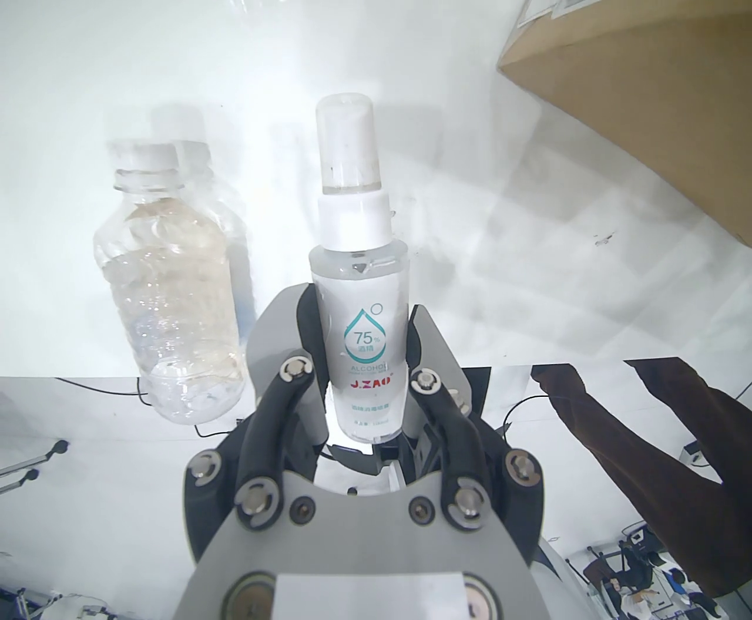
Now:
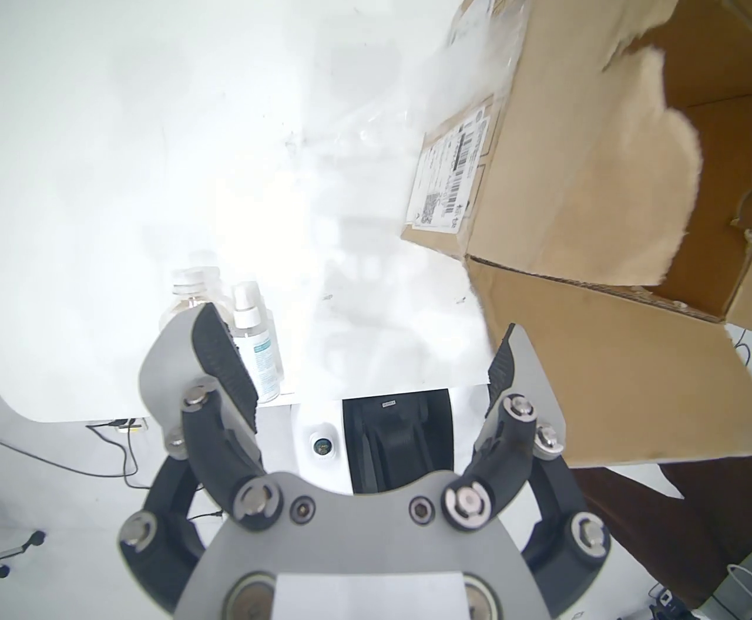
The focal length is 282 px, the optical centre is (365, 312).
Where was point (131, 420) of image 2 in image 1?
hidden
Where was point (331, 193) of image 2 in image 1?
out of view
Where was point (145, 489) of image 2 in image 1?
[162, 407]
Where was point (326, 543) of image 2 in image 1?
on the gripper
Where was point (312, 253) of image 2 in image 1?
hidden
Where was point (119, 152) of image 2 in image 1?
out of view
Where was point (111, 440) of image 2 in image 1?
hidden
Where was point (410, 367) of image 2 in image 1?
[495, 335]
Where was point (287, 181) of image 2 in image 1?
out of view
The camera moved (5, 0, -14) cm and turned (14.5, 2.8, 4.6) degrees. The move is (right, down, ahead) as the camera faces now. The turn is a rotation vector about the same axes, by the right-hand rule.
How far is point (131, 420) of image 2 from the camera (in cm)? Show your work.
Match in image 1: hidden, so can't triangulate
Estimated depth ≈ 98.7 cm
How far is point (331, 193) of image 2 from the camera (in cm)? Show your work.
Match in image 1: out of view, so can't triangulate
Estimated depth ≈ 30.3 cm
